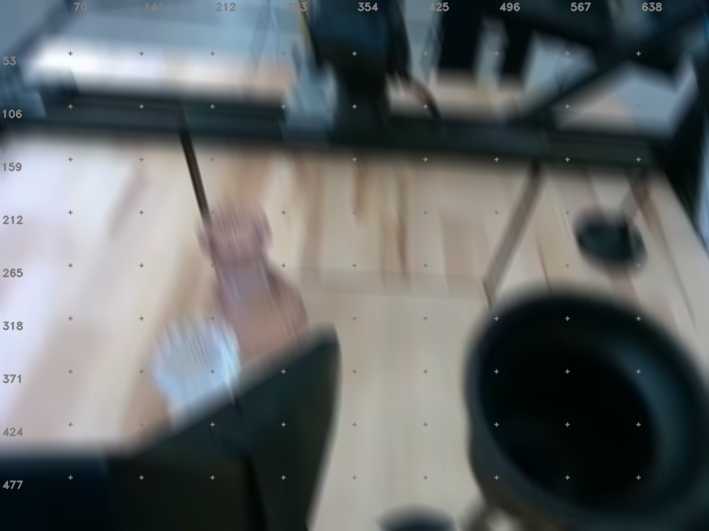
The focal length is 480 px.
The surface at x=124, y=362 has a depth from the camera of 36.6 centimeters.
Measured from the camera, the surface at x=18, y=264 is 42.1 centimeters away.
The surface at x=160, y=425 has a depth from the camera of 33.6 centimeters.
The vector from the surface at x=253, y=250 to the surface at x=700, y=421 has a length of 23.2 centimeters.
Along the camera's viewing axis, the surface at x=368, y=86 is 47.4 centimeters out.
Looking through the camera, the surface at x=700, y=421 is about 6.0 centimeters away.
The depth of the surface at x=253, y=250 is 26.7 centimeters.
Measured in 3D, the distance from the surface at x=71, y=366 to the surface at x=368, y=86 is 35.0 centimeters.
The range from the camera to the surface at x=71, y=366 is 36.3 centimeters.
